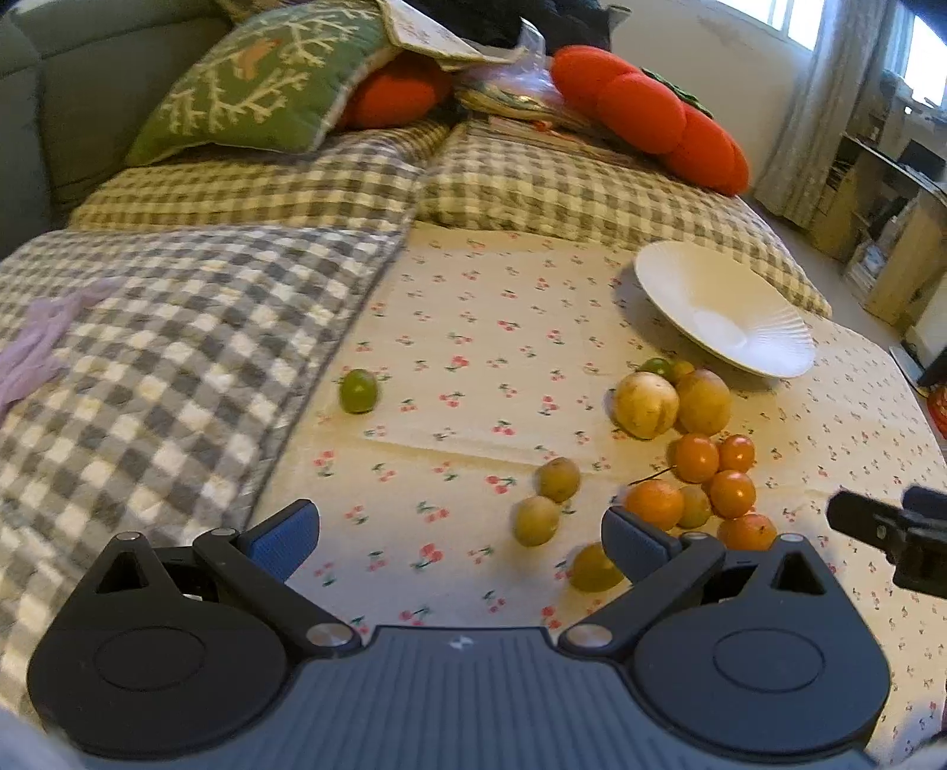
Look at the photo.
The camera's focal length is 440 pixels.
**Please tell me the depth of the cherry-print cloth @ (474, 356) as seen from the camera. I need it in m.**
It's roughly 0.347 meters from the lens.

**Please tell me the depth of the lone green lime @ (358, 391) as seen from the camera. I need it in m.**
It's roughly 0.289 meters from the lens.

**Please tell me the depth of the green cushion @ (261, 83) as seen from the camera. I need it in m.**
It's roughly 0.374 meters from the lens.

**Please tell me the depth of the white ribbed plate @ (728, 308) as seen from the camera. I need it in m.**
It's roughly 0.416 meters from the lens.

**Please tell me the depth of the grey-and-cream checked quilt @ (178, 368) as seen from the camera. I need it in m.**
It's roughly 0.229 meters from the lens.

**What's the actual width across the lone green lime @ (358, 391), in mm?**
My estimate is 28 millimeters.

